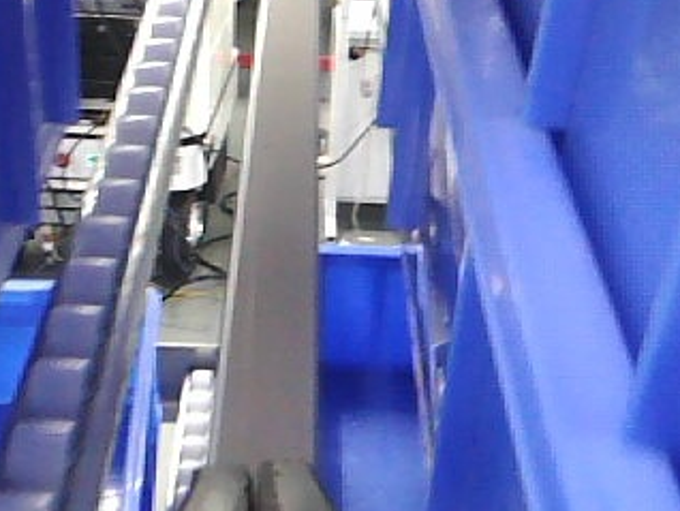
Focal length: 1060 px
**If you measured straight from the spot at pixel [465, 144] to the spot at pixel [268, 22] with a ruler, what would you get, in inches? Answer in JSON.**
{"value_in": 19}

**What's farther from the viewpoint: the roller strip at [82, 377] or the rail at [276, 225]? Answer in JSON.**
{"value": "rail"}

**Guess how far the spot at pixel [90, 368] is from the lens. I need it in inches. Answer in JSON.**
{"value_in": 17}

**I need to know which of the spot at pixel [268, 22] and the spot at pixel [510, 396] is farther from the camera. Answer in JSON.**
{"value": "spot at pixel [268, 22]"}

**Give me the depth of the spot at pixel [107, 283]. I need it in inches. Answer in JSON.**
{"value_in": 19}

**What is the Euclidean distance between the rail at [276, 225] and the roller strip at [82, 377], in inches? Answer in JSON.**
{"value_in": 5}

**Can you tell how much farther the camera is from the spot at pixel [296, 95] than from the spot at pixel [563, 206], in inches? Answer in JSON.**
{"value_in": 16}

